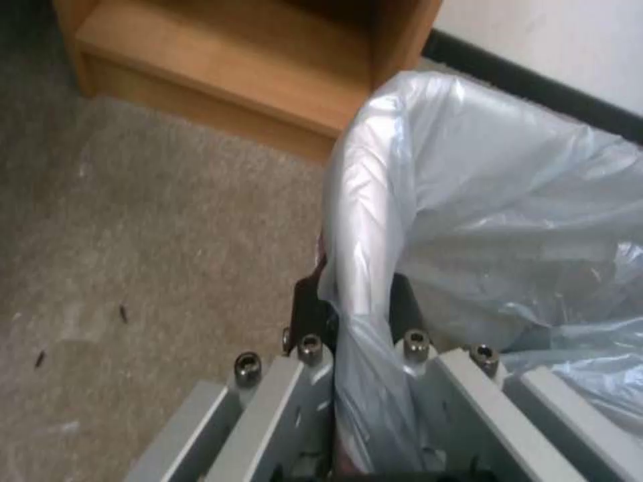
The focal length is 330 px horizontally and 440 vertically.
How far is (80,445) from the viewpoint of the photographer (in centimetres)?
29.6

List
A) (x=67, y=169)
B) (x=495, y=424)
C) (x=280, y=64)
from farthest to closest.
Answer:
1. (x=280, y=64)
2. (x=67, y=169)
3. (x=495, y=424)

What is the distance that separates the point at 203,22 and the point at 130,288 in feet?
0.96

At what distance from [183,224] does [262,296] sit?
119 millimetres

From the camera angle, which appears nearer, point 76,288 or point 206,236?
point 76,288

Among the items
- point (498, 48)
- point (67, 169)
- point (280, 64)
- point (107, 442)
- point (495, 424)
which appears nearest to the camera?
point (495, 424)

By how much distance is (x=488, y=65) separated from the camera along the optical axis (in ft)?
2.40

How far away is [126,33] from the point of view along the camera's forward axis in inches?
16.10

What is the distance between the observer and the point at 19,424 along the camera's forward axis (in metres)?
0.29

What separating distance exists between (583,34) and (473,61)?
220mm

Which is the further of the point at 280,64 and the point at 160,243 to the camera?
the point at 280,64

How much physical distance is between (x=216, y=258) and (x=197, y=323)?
0.06 m

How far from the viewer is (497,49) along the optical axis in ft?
2.35

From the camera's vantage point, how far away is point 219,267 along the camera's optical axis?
1.296ft

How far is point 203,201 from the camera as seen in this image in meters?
0.42

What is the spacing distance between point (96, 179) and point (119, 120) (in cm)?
7.5

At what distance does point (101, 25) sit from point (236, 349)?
34.4 centimetres

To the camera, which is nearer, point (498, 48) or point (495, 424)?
point (495, 424)

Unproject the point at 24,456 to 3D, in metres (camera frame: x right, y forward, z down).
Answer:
(-0.259, 0.283, 0.139)

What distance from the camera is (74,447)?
294 millimetres

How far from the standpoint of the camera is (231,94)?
0.43m

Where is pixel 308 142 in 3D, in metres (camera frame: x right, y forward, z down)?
(-0.018, 0.476, -0.110)

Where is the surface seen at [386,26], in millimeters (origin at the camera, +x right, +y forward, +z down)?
(97, 482, -242)
